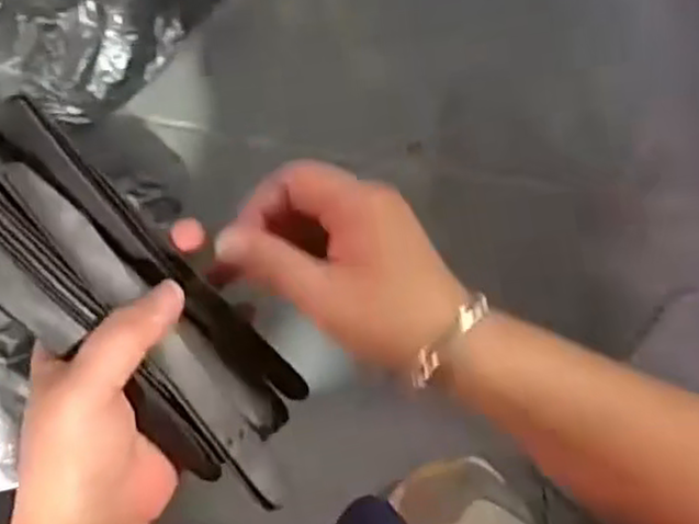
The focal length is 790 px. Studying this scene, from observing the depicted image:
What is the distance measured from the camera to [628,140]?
0.539 m

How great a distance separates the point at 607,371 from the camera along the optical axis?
34.6 centimetres

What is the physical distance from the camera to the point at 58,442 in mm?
319

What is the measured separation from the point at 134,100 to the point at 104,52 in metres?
0.054

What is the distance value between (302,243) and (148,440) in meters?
0.105

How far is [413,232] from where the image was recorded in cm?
36.1

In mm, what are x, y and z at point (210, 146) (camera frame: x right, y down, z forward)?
(-94, -81, 531)

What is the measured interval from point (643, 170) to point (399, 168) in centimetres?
17.1

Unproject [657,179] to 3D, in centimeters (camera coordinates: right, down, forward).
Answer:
(21.6, -6.0, 54.3)

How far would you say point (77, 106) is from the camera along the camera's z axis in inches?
19.18

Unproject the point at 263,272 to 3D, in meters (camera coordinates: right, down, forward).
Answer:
(-0.037, 0.002, 0.348)

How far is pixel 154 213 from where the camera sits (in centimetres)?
50.0

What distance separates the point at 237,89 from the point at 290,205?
208 mm

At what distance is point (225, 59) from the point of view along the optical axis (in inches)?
20.52

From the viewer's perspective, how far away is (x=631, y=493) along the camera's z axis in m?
0.333

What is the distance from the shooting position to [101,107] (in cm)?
49.6
